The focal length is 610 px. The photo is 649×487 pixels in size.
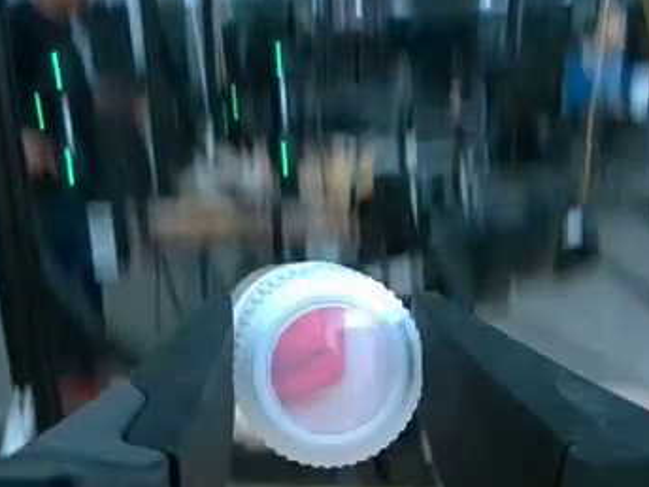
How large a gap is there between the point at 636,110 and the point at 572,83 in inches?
17.98

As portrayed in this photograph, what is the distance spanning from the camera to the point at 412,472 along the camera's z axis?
62.1 cm

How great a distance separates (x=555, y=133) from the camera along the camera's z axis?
3790 mm

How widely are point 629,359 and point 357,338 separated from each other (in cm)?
281.0

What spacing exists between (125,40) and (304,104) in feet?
3.459

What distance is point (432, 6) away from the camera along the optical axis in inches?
137.53

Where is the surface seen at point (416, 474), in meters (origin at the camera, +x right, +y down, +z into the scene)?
(0.089, 0.227, 0.621)

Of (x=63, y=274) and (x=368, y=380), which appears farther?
(x=63, y=274)

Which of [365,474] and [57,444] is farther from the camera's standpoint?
[365,474]

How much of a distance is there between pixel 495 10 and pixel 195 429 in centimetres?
386.9

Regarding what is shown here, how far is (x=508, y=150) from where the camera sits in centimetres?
376.3

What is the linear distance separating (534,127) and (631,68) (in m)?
0.667

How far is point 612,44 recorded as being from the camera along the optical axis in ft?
12.164

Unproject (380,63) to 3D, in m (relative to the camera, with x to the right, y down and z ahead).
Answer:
(0.311, -1.028, 3.514)

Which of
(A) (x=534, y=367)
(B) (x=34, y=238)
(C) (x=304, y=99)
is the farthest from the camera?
(C) (x=304, y=99)

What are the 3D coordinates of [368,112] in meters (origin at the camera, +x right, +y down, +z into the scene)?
(0.250, -0.758, 3.567)

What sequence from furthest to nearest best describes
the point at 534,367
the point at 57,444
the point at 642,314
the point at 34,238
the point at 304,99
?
the point at 304,99, the point at 642,314, the point at 34,238, the point at 534,367, the point at 57,444

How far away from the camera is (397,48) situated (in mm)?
3511

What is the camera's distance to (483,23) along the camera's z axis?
140.28 inches

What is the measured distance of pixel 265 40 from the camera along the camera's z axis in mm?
3378

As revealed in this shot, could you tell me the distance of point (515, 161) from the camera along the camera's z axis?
12.426ft

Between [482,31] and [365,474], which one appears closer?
[365,474]
